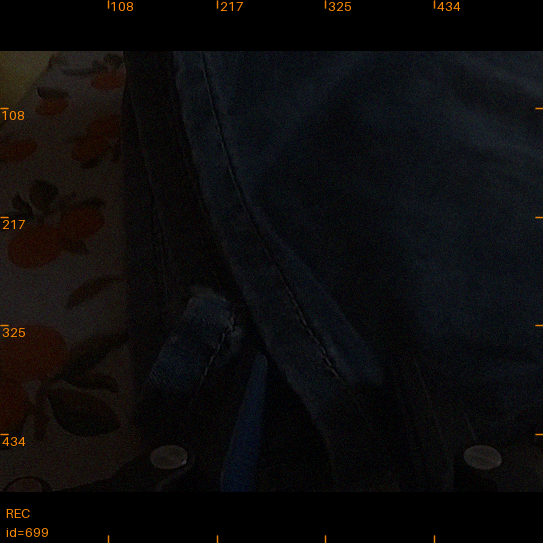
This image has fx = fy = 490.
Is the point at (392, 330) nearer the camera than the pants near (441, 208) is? Yes
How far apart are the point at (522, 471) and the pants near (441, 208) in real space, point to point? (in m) ~0.105 metres
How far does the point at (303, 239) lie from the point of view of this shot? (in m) It's 0.154 metres away.
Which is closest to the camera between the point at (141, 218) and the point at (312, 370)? The point at (312, 370) is closer to the camera.
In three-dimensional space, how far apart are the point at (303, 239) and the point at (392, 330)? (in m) Around 0.042 metres, point to point.
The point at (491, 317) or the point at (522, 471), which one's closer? The point at (522, 471) is the nearer one.
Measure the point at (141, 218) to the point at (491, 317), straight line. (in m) Just about 0.135 metres.
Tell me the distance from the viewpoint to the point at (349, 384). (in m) About 0.121 metres.
